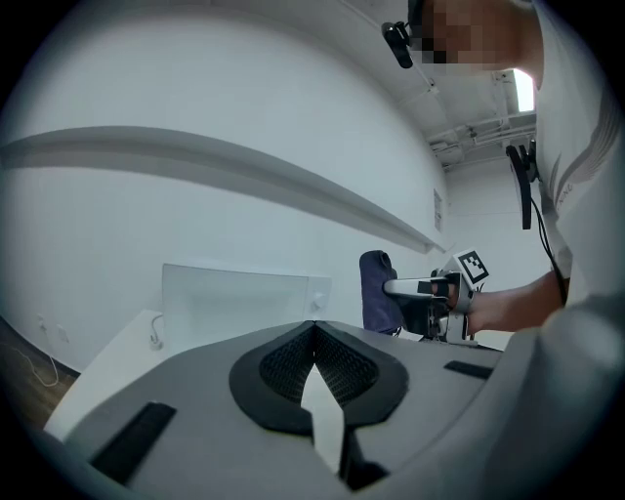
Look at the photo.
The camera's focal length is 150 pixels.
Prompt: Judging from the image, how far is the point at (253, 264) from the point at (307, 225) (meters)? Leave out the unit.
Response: 0.380

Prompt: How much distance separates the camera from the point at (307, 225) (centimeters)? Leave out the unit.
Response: 87.2

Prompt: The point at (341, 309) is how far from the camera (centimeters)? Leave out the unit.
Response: 103.1

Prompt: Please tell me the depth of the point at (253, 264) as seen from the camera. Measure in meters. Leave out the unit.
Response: 0.725

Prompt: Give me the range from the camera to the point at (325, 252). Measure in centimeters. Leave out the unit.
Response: 94.5

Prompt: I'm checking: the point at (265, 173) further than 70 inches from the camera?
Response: No

